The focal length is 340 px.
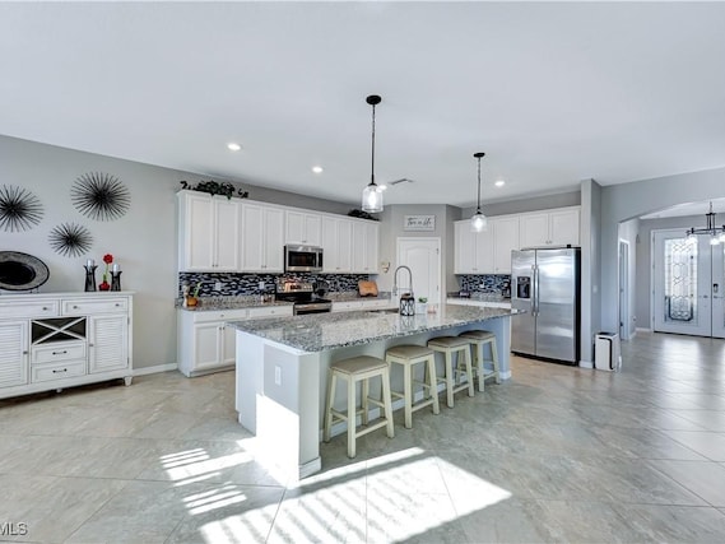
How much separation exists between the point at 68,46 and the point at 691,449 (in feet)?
16.7

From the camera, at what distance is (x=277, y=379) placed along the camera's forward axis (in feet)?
7.52

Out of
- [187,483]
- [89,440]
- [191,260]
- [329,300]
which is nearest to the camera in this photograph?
[187,483]

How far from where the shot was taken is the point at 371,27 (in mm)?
1875

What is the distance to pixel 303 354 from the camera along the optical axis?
212 centimetres

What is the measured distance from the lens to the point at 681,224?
24.9 ft

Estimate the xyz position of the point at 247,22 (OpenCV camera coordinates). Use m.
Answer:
(-0.63, -1.36, 1.82)

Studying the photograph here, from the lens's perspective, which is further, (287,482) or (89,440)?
(89,440)

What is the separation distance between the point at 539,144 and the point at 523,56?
1.68m

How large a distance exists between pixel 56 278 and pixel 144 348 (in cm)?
121

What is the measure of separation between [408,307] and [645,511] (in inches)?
77.9

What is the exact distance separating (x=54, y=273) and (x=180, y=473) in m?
2.85

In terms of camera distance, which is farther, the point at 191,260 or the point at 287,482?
the point at 191,260

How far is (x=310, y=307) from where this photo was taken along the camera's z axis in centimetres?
502

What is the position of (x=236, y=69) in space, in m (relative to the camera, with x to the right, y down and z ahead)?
(-0.85, -1.35, 2.23)

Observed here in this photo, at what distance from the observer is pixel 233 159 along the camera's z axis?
4013mm

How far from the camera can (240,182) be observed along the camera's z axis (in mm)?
4927

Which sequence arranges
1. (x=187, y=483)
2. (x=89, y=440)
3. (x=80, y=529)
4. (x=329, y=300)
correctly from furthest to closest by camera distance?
1. (x=329, y=300)
2. (x=89, y=440)
3. (x=187, y=483)
4. (x=80, y=529)

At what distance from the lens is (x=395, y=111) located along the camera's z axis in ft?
9.32

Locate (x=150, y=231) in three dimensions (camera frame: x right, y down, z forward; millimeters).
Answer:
(-2691, -516, 4179)

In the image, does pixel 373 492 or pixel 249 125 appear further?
pixel 249 125

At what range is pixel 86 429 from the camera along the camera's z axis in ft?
8.79

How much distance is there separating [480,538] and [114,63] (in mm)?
3501
